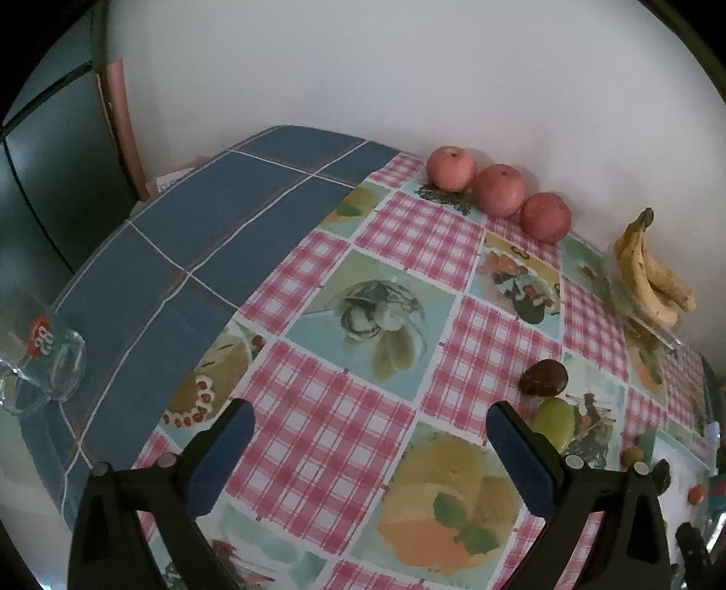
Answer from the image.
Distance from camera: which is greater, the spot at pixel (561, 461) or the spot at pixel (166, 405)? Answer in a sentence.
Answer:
It would be the spot at pixel (166, 405).
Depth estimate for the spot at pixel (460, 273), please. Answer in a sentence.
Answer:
I'd estimate 0.277 meters.
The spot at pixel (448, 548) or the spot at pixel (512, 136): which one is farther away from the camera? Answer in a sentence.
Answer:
I'd go with the spot at pixel (512, 136).
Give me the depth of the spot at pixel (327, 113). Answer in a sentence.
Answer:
The depth is 0.427 meters.
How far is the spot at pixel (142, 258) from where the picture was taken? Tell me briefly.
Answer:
Depth: 0.249 meters.
